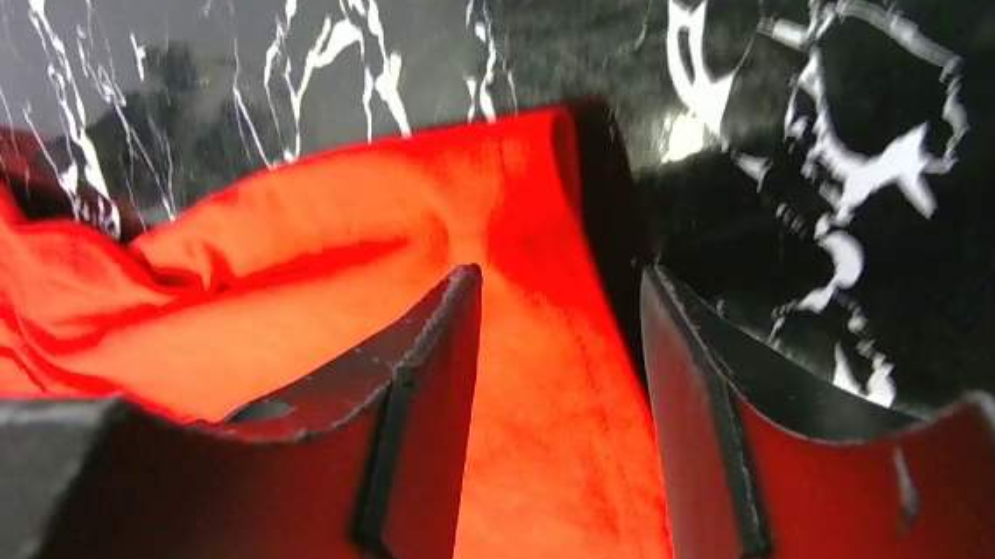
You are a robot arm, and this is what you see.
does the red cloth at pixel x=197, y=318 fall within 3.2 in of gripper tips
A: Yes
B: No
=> B
